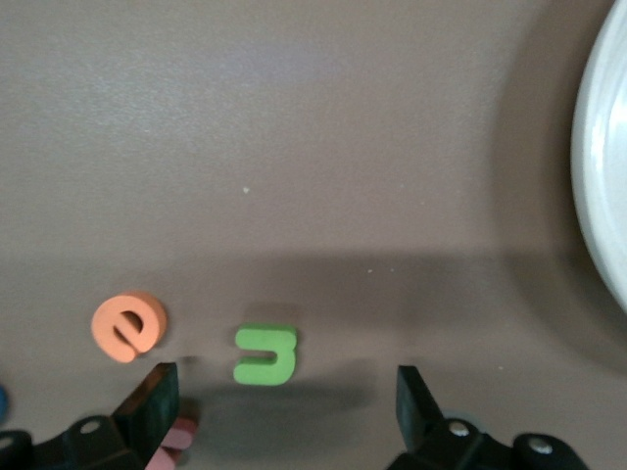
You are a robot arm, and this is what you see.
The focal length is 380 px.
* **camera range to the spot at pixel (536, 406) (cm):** 16.5
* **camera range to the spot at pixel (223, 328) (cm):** 15.5
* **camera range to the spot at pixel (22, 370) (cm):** 15.2
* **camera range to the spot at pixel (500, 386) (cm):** 16.3
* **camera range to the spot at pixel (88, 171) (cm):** 14.6
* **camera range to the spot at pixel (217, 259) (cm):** 15.2
